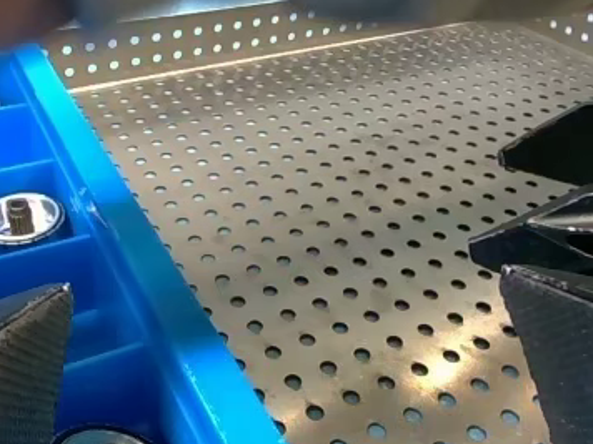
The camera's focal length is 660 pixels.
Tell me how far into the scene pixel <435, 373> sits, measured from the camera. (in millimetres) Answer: The distance between the lens and pixel <435, 373> is 254 millimetres.
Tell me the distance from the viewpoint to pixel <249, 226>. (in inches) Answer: Pixel <249, 226> sits 12 inches from the camera.
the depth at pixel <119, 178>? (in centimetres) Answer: The camera is separated from pixel <119, 178> by 24 centimetres.
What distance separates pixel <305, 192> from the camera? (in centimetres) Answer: Pixel <305, 192> has a depth from the camera of 34 centimetres.
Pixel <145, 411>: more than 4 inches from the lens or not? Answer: yes
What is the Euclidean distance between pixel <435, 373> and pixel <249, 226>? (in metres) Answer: Straight-line distance, pixel <435, 373> to pixel <249, 226>: 0.11 metres.
